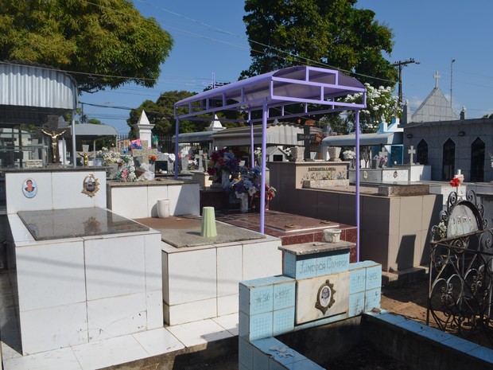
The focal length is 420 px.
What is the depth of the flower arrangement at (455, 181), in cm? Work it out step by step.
Edge pixels: (449, 181), (463, 181)
Actual span: about 25.9 cm
Span in pixels = 463 - 449 = 14 px
Depth = focal length * actual span / span in pixels = 420 * 25.9 / 14 = 777.0 cm
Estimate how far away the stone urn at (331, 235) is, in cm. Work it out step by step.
Edge pixels: (323, 235), (340, 235)
Actual span: about 16.0 cm
Span in pixels = 340 - 323 = 17 px
Depth = focal length * actual span / span in pixels = 420 * 16.0 / 17 = 395.3 cm
